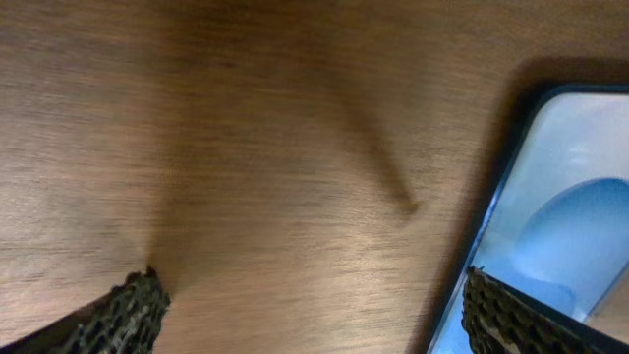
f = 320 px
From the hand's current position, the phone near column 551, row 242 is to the right.
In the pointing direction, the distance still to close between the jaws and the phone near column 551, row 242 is 1.9 centimeters.
